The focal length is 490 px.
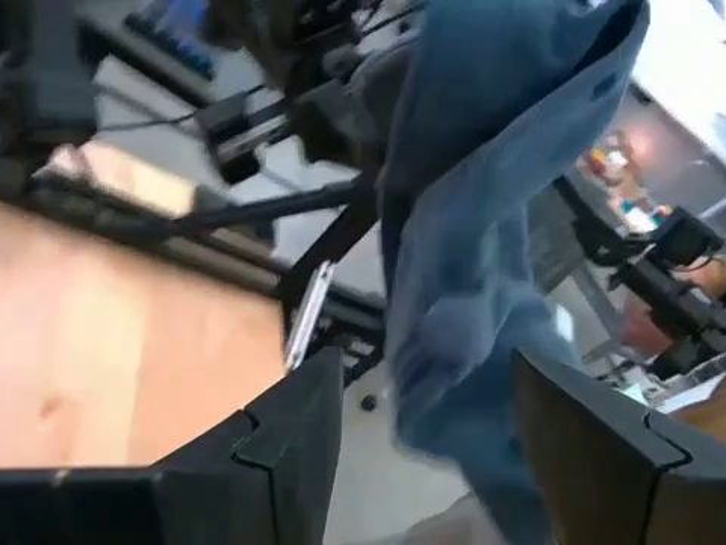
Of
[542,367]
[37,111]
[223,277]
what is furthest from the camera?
[223,277]

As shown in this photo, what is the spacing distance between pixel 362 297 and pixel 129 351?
0.431 m

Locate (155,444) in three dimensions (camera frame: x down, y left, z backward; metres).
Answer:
(0.172, 0.208, -0.493)

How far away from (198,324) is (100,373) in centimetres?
14.1

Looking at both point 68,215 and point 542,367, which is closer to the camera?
point 542,367

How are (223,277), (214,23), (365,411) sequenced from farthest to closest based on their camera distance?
(365,411) > (223,277) > (214,23)

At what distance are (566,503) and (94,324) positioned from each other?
1.835ft

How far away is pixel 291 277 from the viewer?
744mm

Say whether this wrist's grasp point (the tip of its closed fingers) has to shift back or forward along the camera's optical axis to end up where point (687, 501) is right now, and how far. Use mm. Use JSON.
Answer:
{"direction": "back", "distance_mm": 57}

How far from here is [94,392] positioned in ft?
1.602

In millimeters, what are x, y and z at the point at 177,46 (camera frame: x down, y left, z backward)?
(-386, 316, -844)

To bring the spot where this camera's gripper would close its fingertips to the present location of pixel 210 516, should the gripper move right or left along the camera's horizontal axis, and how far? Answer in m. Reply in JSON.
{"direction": "left", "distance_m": 0.027}

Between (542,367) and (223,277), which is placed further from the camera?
(223,277)

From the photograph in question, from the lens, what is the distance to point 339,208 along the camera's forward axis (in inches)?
27.04

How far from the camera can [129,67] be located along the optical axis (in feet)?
2.738

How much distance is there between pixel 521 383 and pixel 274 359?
1.973 ft

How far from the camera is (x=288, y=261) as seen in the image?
31.07 inches

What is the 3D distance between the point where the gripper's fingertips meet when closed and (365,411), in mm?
2021

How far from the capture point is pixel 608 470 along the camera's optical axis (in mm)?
67

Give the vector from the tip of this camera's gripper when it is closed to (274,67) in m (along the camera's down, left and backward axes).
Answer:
(-0.149, 0.069, -0.200)

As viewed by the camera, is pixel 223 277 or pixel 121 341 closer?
pixel 121 341

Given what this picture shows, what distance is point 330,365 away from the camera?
9.4 centimetres

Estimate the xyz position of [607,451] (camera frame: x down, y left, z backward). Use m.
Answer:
(0.025, -0.035, -0.067)

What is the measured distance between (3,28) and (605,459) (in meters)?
0.876

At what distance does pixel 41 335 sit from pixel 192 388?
0.160m

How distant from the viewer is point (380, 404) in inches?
83.55

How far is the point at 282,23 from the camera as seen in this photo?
0.299 meters
